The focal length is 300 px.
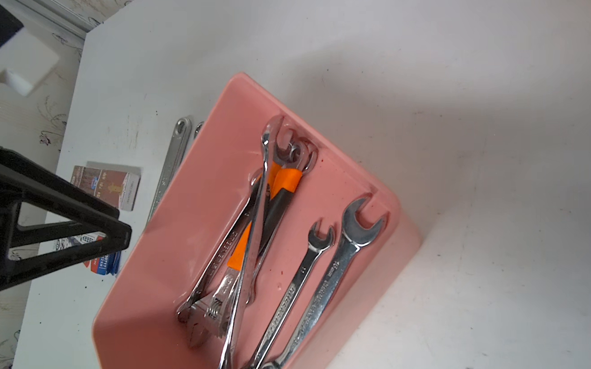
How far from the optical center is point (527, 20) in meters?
0.198

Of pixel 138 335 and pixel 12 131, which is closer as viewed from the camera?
pixel 138 335

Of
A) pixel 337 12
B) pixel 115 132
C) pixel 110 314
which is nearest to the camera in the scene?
pixel 110 314

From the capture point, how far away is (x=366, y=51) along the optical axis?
10.49 inches

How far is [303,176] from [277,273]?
81 millimetres

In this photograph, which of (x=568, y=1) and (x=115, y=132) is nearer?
(x=568, y=1)

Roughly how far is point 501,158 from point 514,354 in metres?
0.108

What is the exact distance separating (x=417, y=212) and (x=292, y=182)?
105mm

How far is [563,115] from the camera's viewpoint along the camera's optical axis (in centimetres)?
17.1

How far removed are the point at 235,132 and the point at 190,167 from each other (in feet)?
0.146

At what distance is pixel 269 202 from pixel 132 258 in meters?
0.122

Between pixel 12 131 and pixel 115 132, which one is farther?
pixel 12 131

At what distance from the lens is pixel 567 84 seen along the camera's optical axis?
0.174m

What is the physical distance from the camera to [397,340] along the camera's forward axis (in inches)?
7.48

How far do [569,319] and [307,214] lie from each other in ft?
0.588

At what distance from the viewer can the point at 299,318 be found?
232 mm

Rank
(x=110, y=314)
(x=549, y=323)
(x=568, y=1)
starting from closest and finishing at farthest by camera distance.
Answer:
(x=549, y=323) → (x=568, y=1) → (x=110, y=314)

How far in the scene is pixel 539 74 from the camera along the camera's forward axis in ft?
0.606

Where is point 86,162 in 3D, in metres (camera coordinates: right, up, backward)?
(-0.366, 0.031, -0.564)

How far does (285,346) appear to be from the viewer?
0.771ft

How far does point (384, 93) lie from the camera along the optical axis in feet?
0.801

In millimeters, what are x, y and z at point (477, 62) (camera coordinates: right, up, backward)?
(126, 77, -209)

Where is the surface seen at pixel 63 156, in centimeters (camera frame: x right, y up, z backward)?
(-45.4, 4.6, -63.6)
